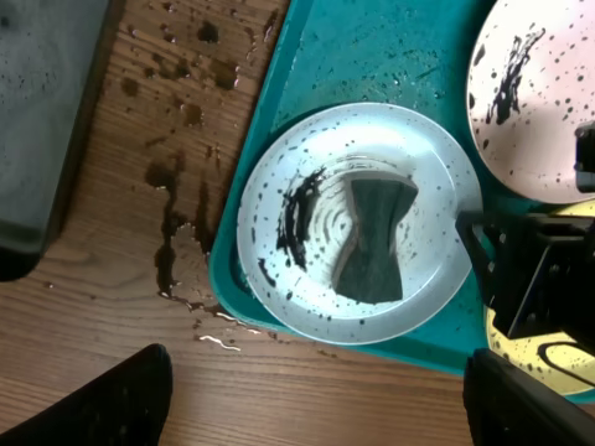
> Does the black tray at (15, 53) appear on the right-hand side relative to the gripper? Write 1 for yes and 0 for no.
0
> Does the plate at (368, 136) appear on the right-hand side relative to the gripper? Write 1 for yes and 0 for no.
1
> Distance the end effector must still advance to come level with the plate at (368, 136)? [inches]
About 8.7 in, forward only.
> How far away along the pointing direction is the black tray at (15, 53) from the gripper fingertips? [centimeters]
19.9 cm along the approach axis.
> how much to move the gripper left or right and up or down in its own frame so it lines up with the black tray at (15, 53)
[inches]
Go 7.4 in to the left and 2.3 in up.
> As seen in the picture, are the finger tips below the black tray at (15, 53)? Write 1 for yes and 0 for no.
1.
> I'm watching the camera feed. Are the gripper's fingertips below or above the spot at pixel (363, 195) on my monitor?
In the 2D image, the gripper's fingertips are below the spot at pixel (363, 195).
